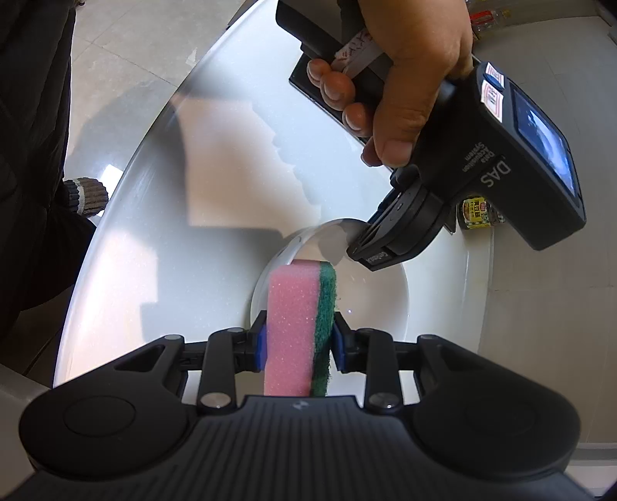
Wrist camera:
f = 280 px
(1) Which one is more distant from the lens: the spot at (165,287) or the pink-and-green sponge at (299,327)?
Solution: the spot at (165,287)
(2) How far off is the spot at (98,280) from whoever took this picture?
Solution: approx. 160 mm
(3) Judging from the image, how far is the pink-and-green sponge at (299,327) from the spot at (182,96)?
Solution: approx. 205 mm
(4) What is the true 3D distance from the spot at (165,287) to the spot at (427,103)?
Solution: approx. 193 mm
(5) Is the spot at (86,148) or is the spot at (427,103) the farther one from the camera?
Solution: the spot at (86,148)
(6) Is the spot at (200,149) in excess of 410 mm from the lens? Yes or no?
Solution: no
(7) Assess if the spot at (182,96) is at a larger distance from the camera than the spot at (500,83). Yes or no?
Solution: yes
